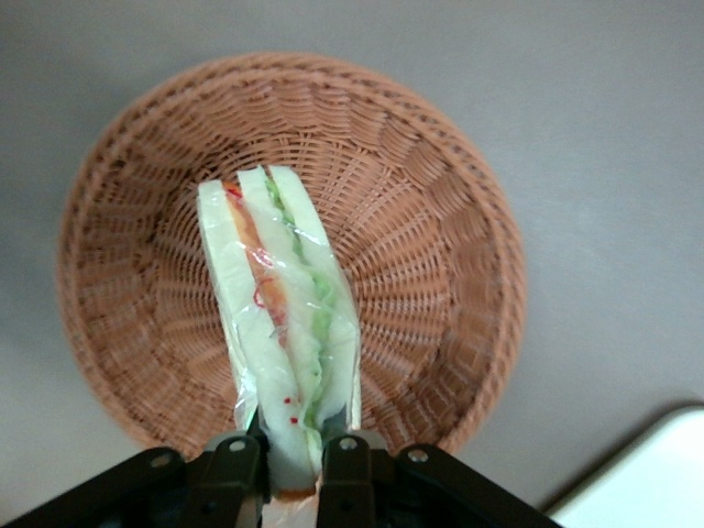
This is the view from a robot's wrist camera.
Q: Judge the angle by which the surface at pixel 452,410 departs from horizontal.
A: about 57°
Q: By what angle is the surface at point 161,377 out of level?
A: about 56°
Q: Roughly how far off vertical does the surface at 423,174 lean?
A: about 28°
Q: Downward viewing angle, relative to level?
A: about 75°
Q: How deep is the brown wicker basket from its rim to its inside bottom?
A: about 1.7 inches
